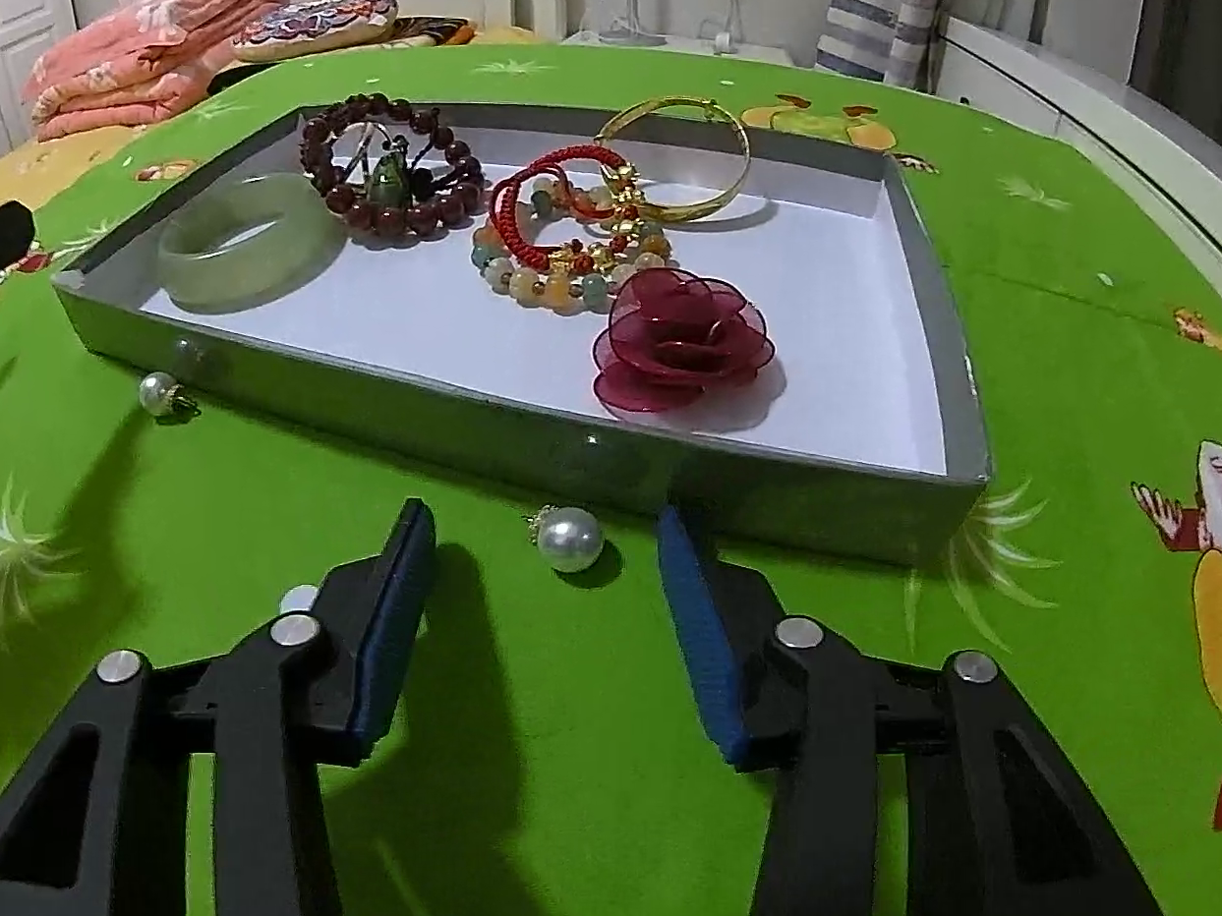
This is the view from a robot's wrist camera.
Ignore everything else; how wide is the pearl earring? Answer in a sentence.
I'd estimate 1.5 cm.

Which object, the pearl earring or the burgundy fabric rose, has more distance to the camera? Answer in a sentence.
The burgundy fabric rose is farther.

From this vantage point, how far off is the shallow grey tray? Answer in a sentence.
I'd say 12.7 cm.

